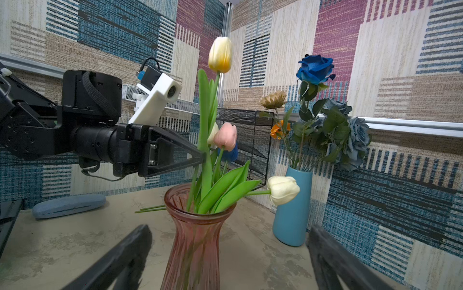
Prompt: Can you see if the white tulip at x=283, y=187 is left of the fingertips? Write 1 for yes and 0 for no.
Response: 0

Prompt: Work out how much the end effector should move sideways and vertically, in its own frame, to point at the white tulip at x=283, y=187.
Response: Right: 7.5 centimetres, down: 6.1 centimetres.

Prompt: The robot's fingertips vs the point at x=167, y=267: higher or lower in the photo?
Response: Higher.

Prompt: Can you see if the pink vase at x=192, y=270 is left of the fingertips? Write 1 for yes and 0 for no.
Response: 1

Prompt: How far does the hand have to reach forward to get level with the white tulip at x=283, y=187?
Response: Around 10.7 centimetres.

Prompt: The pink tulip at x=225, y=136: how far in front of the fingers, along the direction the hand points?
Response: Around 16.0 centimetres.

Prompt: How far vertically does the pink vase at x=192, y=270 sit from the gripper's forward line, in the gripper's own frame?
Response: Down: 14.2 centimetres.

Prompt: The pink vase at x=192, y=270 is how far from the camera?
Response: Around 20.7 centimetres.

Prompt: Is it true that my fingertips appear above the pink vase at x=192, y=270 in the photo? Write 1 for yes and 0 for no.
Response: 1.

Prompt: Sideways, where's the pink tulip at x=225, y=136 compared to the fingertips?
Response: Left: 0.2 centimetres.

